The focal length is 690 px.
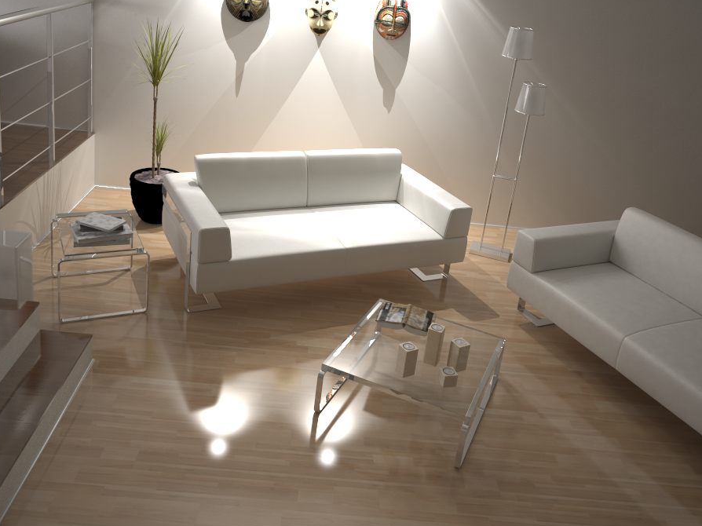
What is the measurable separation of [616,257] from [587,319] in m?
0.73

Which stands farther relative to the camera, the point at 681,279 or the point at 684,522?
the point at 681,279

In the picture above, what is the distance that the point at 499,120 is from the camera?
17.4 ft

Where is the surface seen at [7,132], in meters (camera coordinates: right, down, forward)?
(-2.57, -0.97, 5.03)

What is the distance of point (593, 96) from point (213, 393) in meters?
3.67

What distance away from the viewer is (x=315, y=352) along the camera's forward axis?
377cm

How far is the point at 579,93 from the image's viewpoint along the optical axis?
521 cm

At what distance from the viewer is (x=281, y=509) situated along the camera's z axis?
280cm

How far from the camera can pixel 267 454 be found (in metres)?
3.05

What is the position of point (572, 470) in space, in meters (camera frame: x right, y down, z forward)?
(0.97, 0.90, 3.19)

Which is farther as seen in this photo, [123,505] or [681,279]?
[681,279]

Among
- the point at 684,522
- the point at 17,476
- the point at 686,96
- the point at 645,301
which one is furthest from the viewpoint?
the point at 686,96

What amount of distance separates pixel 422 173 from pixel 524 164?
83 cm

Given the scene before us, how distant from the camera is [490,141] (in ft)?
17.6

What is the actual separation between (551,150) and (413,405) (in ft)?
9.26

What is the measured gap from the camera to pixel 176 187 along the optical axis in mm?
4090

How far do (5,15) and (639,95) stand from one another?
175 inches

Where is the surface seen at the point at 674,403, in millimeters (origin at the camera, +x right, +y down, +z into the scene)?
(1488, 634, 3310)

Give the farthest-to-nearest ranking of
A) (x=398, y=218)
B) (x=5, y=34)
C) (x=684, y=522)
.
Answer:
(x=5, y=34) > (x=398, y=218) > (x=684, y=522)

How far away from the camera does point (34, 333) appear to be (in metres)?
3.32

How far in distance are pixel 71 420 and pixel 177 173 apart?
5.67 feet

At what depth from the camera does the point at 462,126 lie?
209 inches

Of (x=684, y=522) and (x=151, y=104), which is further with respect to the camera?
(x=151, y=104)
